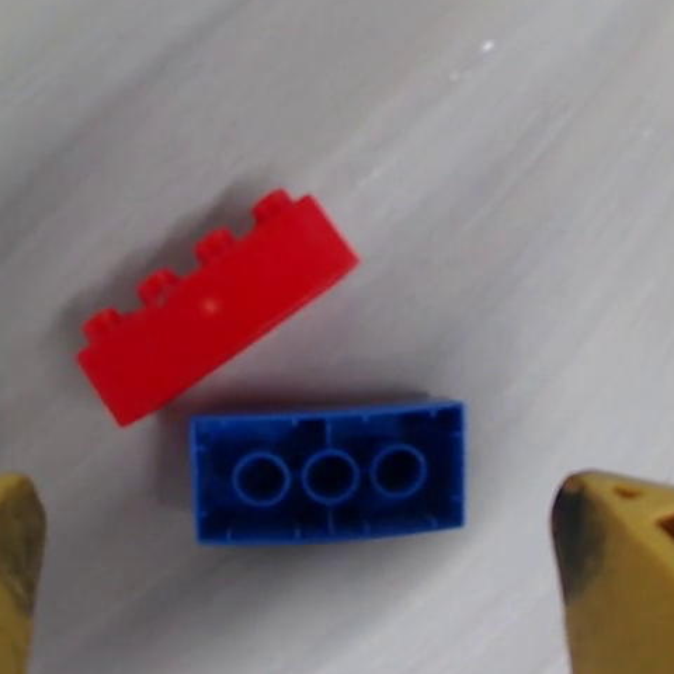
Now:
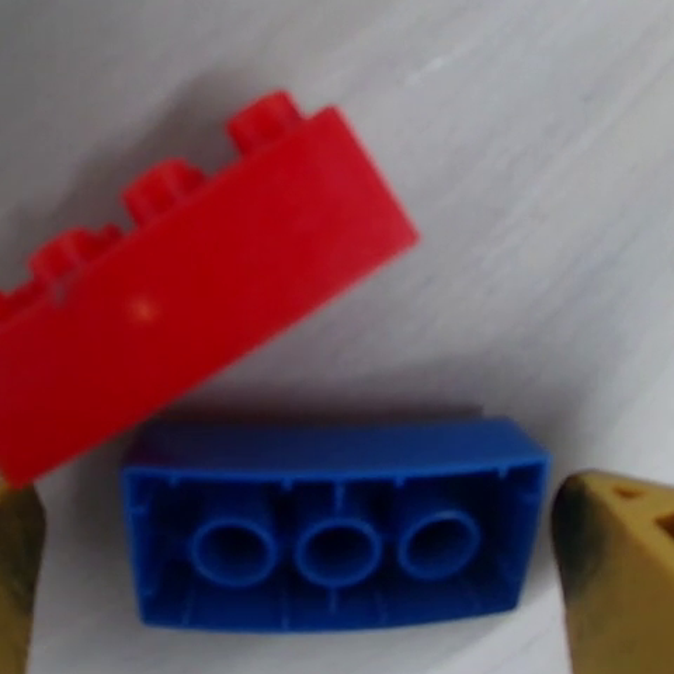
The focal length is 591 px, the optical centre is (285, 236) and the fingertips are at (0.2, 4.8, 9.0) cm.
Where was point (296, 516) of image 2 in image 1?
[301, 454]
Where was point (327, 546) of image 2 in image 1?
[324, 478]
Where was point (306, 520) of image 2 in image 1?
[308, 453]
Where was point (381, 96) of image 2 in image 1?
[342, 195]
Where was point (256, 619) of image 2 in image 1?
[277, 533]
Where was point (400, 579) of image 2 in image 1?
[375, 498]
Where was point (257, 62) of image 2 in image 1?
[267, 176]
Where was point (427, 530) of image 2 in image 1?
[389, 457]
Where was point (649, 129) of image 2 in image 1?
[531, 200]
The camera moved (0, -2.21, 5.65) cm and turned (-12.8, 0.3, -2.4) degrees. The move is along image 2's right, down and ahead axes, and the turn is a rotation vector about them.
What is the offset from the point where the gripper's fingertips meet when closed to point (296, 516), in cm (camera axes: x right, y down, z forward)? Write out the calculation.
Same point in image 1: (301, 454)
Lens distortion: small
Corrected for the turn = (301, 454) rotated by (12.8, -0.3, 2.4) degrees = (291, 314)
Shift in y = 314 - 516 = -202 px
Pixels from centre = 314 - 236 = 78 px
Depth = (focal length · move down - pixels from centre · move ahead) / shift = (591 · (-2.21) - 78 · 5.65) / (-202) = (-1306.11 - 440.7) / (-202) = -1746.81 / (-202) = 8.6 cm
Right of the camera ≈ 0.2 cm
Down from the camera ≈ 4.5 cm
From the fingertips = (right, down, depth) - fingertips = (0.2, 4.5, 8.6) - (0.2, 4.8, 9.0) = (0.0, -0.3, -0.4) cm
Would the fingertips close on that exact spot? yes
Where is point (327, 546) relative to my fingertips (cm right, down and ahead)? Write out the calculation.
Same point in image 1: (324, 478)
Lens distortion: small
Corrected for the turn = (324, 478) rotated by (12.8, -0.3, 2.4) degrees = (312, 336)
Shift in y = 336 - 546 = -210 px
Pixels from centre = 336 - 236 = 100 px
Depth = (focal length · move down - pixels from centre · move ahead) / shift = (591 · (-2.21) - 100 · 5.65) / (-210) = (-1306.11 - 565) / (-210) = -1871.11 / (-210) = 8.9 cm
Right of the camera ≈ 0.7 cm
Down from the camera ≈ 5.3 cm
From the fingertips = (right, down, depth) - fingertips = (0.7, 5.3, 8.9) - (0.2, 4.8, 9.0) = (0.5, 0.5, -0.1) cm
Would the fingertips close on that exact spot? yes
